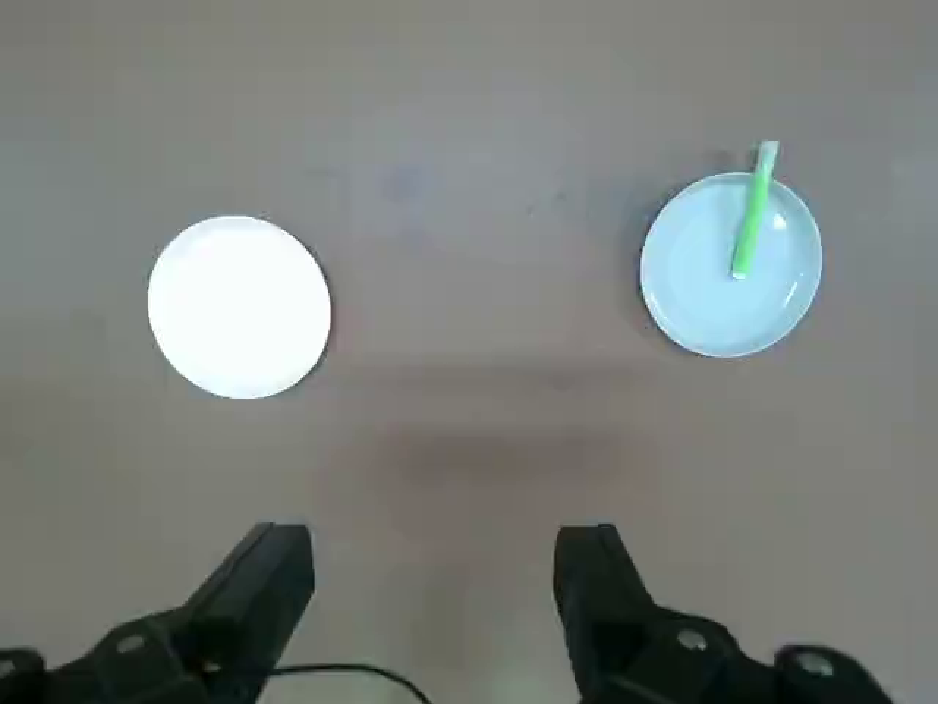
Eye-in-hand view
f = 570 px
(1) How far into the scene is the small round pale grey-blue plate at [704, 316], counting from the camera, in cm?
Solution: 58.6 centimetres
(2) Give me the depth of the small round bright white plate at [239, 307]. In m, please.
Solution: 0.584 metres
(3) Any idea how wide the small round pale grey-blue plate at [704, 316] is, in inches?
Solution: 7.4 inches
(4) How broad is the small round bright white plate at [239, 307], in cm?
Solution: 19.0 centimetres
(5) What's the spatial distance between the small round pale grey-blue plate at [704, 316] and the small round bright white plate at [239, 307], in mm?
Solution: 480 millimetres
